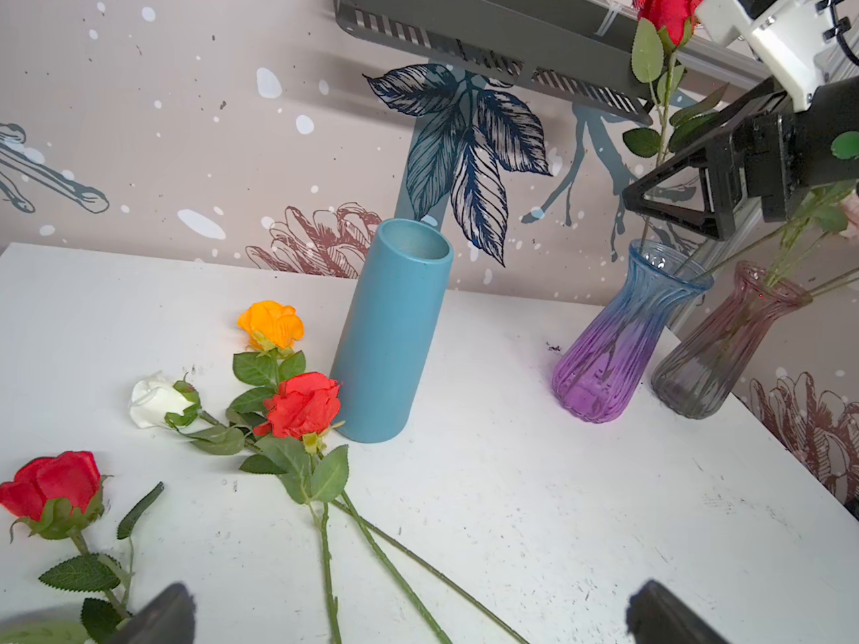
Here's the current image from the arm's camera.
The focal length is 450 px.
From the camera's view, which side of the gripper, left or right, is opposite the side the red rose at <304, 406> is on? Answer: right
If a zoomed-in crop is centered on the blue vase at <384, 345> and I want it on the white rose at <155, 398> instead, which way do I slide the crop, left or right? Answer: left
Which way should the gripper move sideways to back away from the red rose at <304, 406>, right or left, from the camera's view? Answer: right
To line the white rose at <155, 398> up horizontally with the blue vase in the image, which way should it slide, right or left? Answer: right
